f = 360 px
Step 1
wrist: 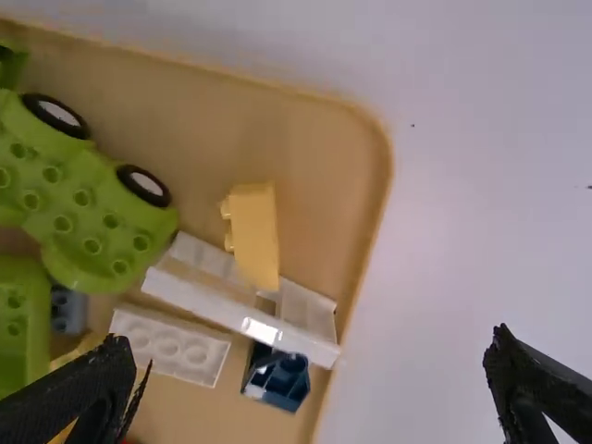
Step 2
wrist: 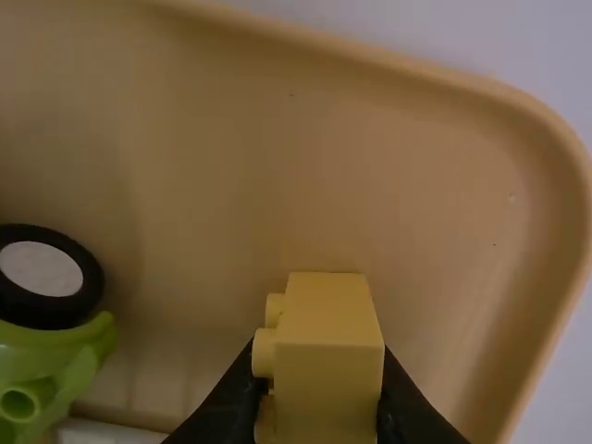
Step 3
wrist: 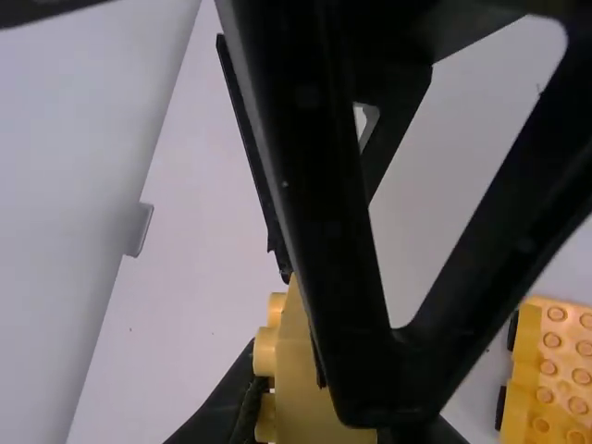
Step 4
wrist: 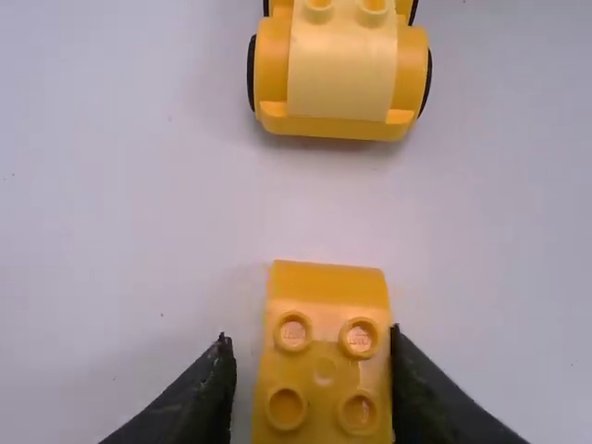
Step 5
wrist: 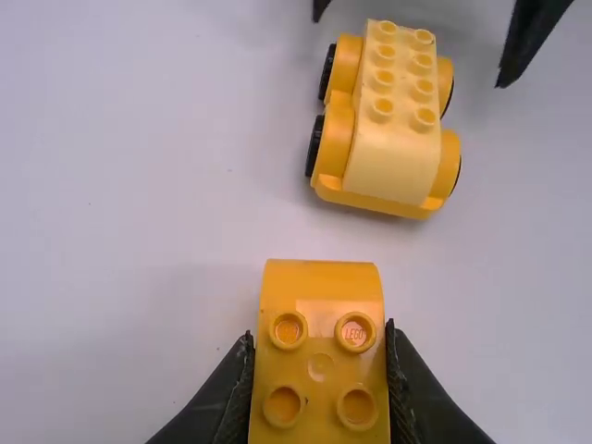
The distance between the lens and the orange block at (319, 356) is 8.6 cm.
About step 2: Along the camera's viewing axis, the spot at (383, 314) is 9.2 cm out.
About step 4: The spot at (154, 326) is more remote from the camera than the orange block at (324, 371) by 2.3 cm.
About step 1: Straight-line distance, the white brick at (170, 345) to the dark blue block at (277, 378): 6.5 cm.
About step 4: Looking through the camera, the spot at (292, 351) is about 8.5 cm away.
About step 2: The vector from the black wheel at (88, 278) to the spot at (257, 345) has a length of 4.7 cm.
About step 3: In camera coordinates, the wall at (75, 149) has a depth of 39.5 cm.
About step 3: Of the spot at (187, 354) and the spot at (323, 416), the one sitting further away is the spot at (187, 354).
